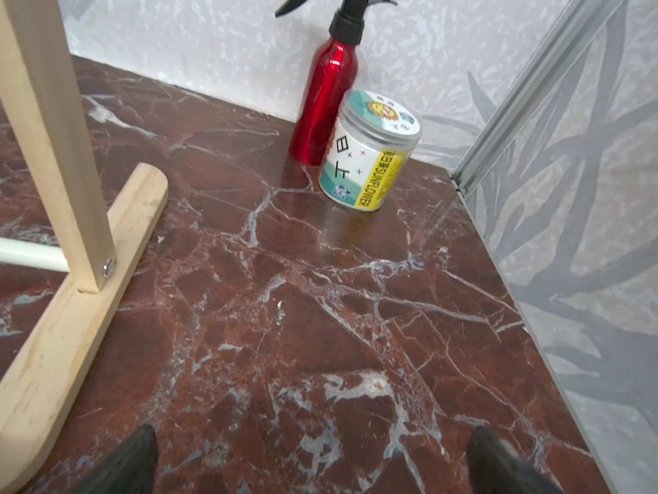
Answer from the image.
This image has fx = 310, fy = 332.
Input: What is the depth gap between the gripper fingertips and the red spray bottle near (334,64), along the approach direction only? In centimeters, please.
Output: Roughly 28.4 centimeters ahead of the tips.
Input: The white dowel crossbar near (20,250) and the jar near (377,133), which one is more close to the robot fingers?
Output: That's the white dowel crossbar.
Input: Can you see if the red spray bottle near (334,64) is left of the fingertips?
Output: no
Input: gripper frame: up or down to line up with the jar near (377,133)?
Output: In the tool frame, the vertical direction toward the jar near (377,133) is up.
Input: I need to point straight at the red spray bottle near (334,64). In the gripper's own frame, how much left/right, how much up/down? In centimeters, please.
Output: Move the gripper 2.0 centimeters right and 11.3 centimeters up.
